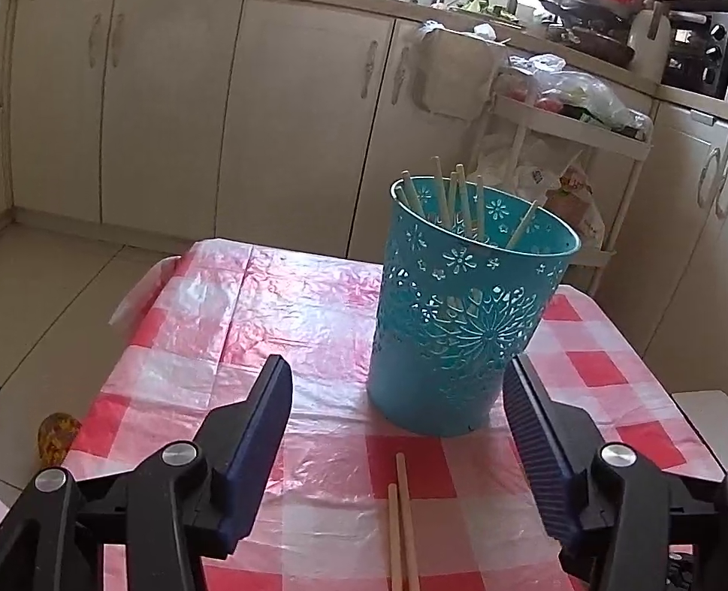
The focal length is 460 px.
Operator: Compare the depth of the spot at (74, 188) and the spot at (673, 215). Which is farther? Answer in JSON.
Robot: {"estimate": "spot at (74, 188)"}
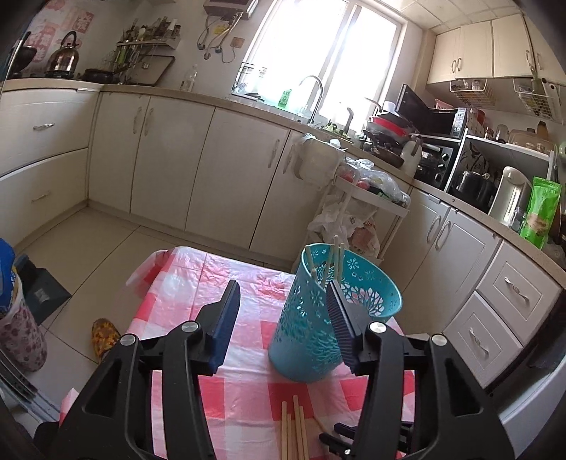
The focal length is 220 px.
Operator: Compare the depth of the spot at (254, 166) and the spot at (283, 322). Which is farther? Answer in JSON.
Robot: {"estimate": "spot at (254, 166)"}
